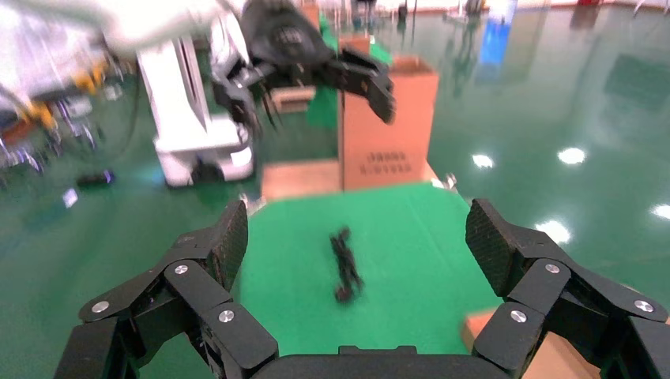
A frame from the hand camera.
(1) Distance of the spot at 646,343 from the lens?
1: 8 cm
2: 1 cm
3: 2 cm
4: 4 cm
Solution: 1
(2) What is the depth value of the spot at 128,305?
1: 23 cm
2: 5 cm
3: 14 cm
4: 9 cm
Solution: 4
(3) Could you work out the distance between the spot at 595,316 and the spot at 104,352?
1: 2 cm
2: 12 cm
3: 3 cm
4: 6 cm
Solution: 2
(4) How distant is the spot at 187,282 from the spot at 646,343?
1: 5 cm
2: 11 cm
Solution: 2
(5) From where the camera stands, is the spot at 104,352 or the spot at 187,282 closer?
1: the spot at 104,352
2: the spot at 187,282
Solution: 1
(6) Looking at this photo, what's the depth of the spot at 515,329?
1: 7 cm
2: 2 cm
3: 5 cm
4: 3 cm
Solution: 1
